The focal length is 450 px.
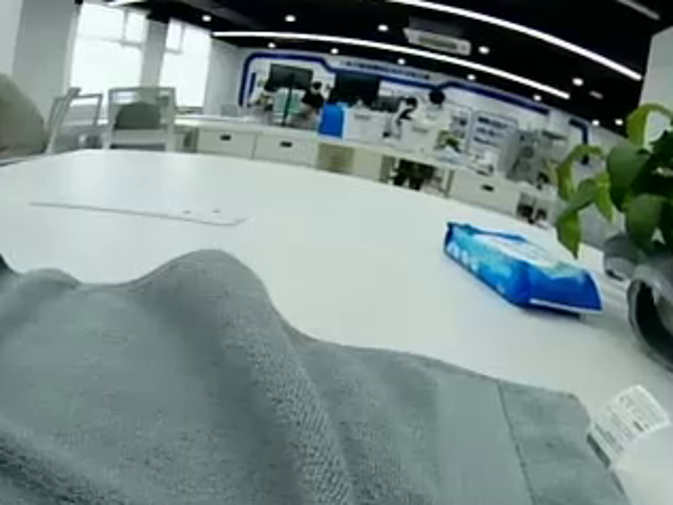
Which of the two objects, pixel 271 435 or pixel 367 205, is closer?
pixel 271 435

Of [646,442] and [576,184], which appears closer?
[646,442]

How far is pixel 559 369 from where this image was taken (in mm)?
270

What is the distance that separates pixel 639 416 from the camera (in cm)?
17.2

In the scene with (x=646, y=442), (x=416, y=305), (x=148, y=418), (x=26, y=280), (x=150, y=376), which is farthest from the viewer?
(x=416, y=305)

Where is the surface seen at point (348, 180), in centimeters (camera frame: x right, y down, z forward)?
(2.5, -15.6, 95.4)

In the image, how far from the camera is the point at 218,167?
88.9 centimetres

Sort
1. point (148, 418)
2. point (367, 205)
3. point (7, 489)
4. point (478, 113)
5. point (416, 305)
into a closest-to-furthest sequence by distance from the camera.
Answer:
point (7, 489) < point (148, 418) < point (416, 305) < point (367, 205) < point (478, 113)

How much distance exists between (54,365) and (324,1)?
5901 mm

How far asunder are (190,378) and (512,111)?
21.585ft

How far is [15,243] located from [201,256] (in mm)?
244

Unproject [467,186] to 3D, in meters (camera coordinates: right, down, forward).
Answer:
(0.734, -0.402, 2.486)

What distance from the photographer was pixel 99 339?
0.200 meters

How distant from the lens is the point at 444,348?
26.7cm

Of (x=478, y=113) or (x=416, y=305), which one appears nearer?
(x=416, y=305)

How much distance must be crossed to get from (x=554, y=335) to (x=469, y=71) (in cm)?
637.3

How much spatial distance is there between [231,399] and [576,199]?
1.420 ft

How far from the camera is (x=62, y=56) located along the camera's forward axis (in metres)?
3.224

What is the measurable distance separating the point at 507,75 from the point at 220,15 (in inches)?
153.53

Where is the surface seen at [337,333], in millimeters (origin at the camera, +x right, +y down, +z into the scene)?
(1, 47, 259)

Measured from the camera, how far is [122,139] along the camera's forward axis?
2.425 meters

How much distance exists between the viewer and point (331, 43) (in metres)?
6.011

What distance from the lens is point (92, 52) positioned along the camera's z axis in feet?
13.719
